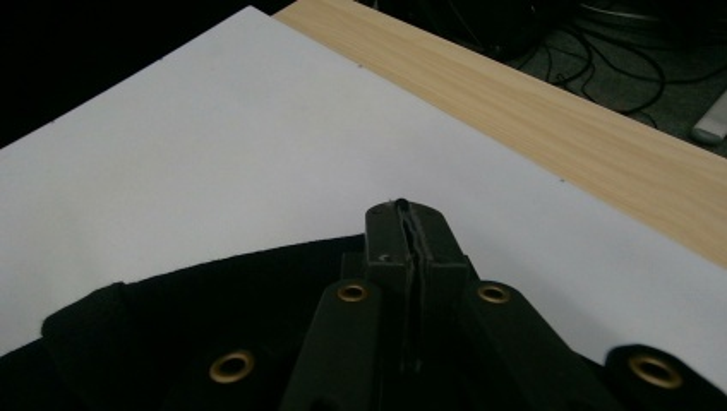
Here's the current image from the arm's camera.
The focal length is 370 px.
Q1. What's the camera depth reading for the spot at 650,151? [millimetres]
A1. about 266 mm

Q2. The spot at 552,134 is less than 200 mm from camera, true?
A2. no

Q3. Depth estimate for the spot at 115,242, please. [millimetres]
A3. about 274 mm

Q4. Where along the depth axis is the spot at 554,81, counting from the camera? [millimetres]
A4. about 1268 mm

Q5. How far is the spot at 263,149 from where the picture was taken? [millimetres]
A5. about 302 mm

Q6. Let me know the depth of the spot at 439,45. [millimetres]
A6. about 379 mm

Q7. Quick check: how far is the spot at 115,242 from the spot at 439,45? [millimetres]
A7. about 340 mm

Q8. distance from camera to the spot at 511,225? [millimetres]
A8. about 227 mm

